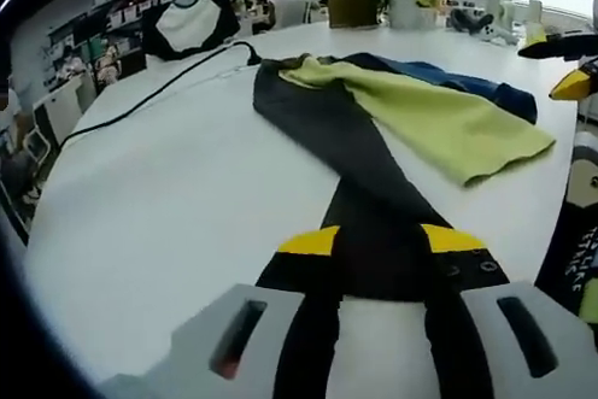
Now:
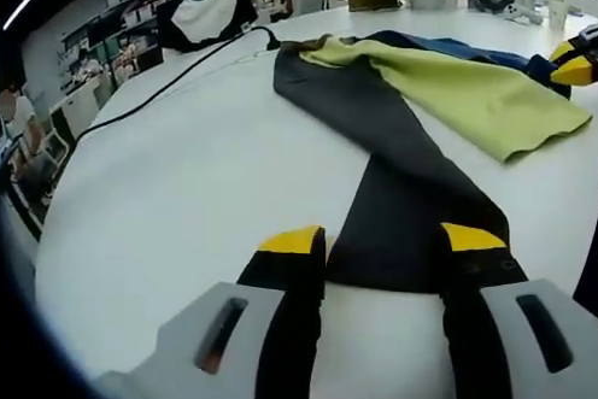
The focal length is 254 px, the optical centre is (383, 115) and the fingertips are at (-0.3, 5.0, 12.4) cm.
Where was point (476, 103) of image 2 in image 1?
[442, 128]
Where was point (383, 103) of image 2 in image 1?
[355, 126]
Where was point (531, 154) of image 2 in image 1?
[490, 178]
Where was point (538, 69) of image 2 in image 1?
[504, 96]
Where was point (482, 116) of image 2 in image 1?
[447, 141]
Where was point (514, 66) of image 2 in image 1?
[481, 94]
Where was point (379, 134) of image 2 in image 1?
[349, 157]
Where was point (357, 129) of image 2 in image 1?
[329, 151]
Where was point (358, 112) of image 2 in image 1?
[331, 134]
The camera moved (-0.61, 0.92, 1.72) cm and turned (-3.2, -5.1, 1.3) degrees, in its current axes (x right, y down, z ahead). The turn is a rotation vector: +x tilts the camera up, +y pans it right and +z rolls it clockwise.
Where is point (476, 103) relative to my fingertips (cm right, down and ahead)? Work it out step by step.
Match in image 1: (442, 128)
Lens distortion: too large to triangulate
Estimated depth ≈ 21.3 cm
Right of the camera ≈ 8.2 cm
Down from the camera ≈ -1.1 cm
From the fingertips = (right, down, depth) - fingertips = (8.2, -1.1, 21.3) - (-0.3, 5.0, 12.4) = (8.5, -6.1, 8.9) cm
Between the fingers? no
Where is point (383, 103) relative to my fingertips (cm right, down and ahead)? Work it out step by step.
Match in image 1: (355, 126)
Lens distortion: small
With the camera's turn undone = (355, 126) rotated by (3.2, 5.1, -1.3) degrees = (378, 112)
Shift in y = 112 - 103 = 9 px, too small to triangulate
Estimated depth ≈ 23.5 cm
Right of the camera = (x - centre x) × depth / focal length = (383 - 383) × 23.5 / 254 = 0.0 cm
Down from the camera = (y - centre y) × depth / focal length = (103 - 115) × 23.5 / 254 = -1.1 cm
From the fingertips = (right, down, depth) - fingertips = (0.0, -1.1, 23.5) - (-0.3, 5.0, 12.4) = (0.3, -6.1, 11.1) cm
Between the fingers? no
